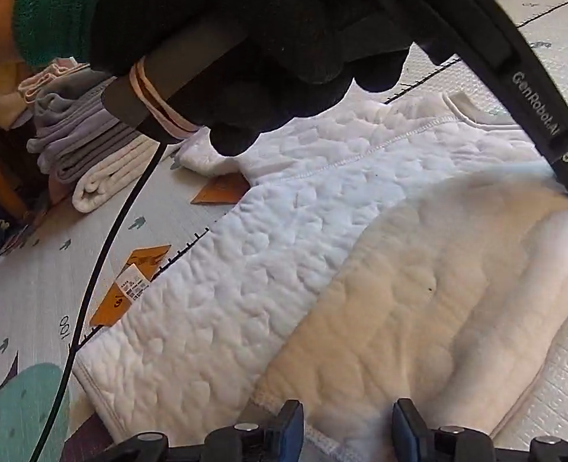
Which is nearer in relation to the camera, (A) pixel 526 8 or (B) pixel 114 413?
(B) pixel 114 413

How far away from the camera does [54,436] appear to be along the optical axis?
269 millimetres

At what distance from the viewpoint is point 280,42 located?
136 millimetres

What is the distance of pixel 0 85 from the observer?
0.749 meters

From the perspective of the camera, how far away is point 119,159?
1.857 ft

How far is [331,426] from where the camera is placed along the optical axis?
135 millimetres

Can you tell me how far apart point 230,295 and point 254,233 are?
51mm

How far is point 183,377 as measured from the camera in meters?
0.233

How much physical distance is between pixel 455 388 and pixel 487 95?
0.974 ft

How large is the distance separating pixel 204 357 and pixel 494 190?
0.177m

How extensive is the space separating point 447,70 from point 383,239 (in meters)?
0.299

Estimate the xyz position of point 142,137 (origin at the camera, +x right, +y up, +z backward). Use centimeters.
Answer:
(-19.1, 12.9, -56.5)

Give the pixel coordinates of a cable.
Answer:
(96, 274)

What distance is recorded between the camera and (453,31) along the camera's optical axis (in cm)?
13.4

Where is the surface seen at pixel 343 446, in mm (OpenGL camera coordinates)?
(18, -69, -129)

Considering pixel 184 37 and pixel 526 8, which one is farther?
pixel 526 8

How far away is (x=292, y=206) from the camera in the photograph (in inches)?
12.18

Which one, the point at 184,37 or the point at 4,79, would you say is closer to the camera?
the point at 184,37
